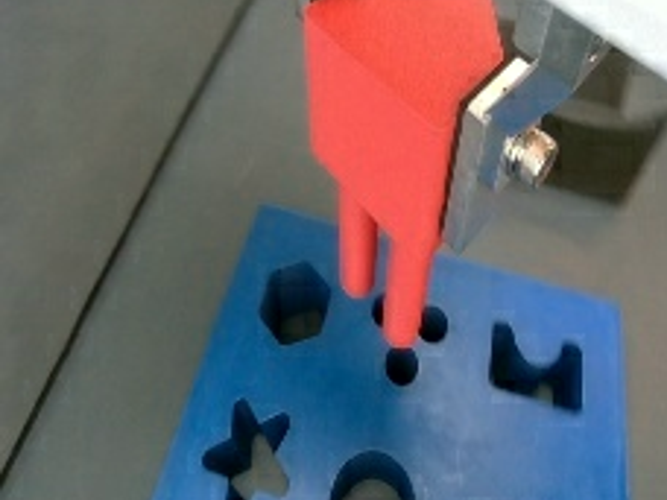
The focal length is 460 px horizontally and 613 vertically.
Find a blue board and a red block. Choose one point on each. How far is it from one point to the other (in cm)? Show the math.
Blue board: at (504, 428), depth ≈ 24.1 cm
Red block: at (393, 57), depth ≈ 13.1 cm
Gap in the image plane ≈ 13.1 cm
Depth gap = 24.1 - 13.1 = 11.0 cm
Straight-line distance = sqrt(gap in the image plane^2 + depth gap^2) = sqrt(13.1^2 + 11.0^2) = 17.1 cm
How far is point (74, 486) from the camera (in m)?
0.276
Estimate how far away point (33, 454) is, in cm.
28.4
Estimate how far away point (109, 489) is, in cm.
27.5
